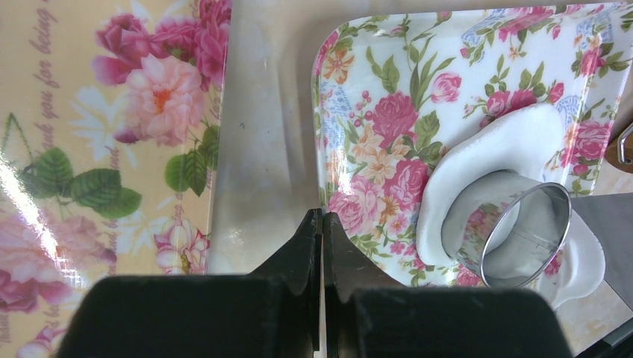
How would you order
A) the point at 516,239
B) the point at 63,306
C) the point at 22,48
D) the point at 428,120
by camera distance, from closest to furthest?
the point at 22,48
the point at 63,306
the point at 428,120
the point at 516,239

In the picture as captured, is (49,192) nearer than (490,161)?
Yes

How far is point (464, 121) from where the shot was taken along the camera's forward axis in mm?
178

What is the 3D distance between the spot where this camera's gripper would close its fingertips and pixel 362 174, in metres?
0.033

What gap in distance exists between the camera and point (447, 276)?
21.7cm

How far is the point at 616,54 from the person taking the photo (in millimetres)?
199

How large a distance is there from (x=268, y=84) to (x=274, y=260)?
7.7cm

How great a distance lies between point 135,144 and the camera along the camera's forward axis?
0.387 ft

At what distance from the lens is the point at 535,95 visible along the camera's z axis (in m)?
0.193

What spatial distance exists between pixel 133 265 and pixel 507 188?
7.38 inches

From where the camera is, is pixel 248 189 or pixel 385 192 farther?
pixel 385 192

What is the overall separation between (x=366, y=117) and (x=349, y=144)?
15 mm

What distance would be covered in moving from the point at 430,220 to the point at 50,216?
0.578ft

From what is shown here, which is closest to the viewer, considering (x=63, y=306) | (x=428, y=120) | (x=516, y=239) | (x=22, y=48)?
(x=22, y=48)

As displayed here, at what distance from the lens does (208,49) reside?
0.110 m

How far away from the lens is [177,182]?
0.425ft

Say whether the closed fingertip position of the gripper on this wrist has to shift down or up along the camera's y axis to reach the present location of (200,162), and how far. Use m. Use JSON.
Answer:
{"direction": "up", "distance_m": 0.026}

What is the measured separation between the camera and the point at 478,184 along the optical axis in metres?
0.187

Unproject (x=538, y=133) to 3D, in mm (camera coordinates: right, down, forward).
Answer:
(131, -27, 193)

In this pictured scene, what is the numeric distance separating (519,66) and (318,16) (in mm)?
122

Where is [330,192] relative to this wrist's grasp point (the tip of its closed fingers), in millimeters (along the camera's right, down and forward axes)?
(4, -13, 12)

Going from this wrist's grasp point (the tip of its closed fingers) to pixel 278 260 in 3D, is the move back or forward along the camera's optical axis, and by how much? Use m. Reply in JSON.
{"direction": "back", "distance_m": 0.062}

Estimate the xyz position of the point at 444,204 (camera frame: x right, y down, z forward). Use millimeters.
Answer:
(71, 15, 187)

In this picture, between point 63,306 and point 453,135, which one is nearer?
point 63,306

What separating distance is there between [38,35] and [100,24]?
0.017m

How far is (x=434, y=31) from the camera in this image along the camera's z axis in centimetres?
15.0

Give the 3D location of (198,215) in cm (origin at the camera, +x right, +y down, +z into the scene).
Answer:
(-4.9, 1.5, 12.7)
